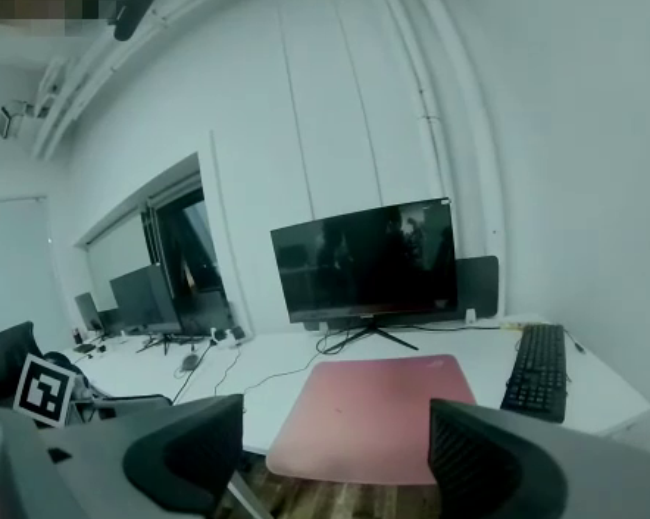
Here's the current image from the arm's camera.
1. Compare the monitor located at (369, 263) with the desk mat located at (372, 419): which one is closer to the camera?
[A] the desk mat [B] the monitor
A
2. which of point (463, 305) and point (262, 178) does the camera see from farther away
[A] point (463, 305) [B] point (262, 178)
B
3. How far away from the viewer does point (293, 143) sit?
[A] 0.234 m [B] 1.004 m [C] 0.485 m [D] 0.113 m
B
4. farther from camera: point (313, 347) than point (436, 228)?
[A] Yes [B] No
A
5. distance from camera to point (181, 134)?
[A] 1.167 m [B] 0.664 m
A
